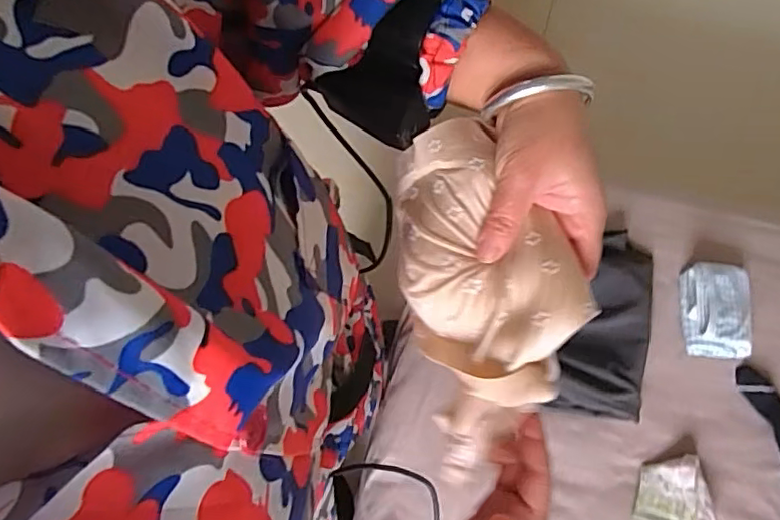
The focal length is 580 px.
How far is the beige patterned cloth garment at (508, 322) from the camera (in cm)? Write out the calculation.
Edge pixels: (446, 120), (513, 429)
True span ~ 19.3 cm
Span in pixels = sqrt((513 - 446)**2 + (429 - 120)**2) = 316 px
Depth = focal length * true span / span in pixels = 580 * 19.3 / 316 = 35.4 cm
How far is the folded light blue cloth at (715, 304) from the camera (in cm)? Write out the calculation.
Edge pixels: (715, 262), (715, 359)
True span ~ 13.2 cm
Span in pixels = 359 - 262 = 97 px
Depth = focal length * true span / span in pixels = 580 * 13.2 / 97 = 78.9 cm
